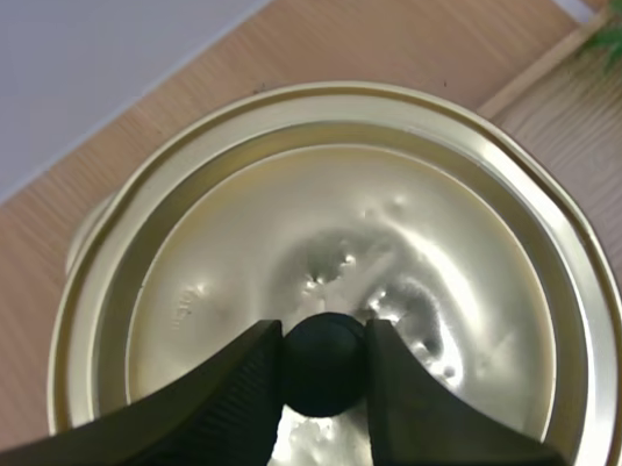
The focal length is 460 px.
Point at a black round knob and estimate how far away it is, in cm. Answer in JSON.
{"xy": [324, 360], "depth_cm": 11.7}
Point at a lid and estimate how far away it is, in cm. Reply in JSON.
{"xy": [366, 200], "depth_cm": 15.2}
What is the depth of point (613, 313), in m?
0.138
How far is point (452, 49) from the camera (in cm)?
27.4
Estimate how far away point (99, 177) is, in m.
0.266
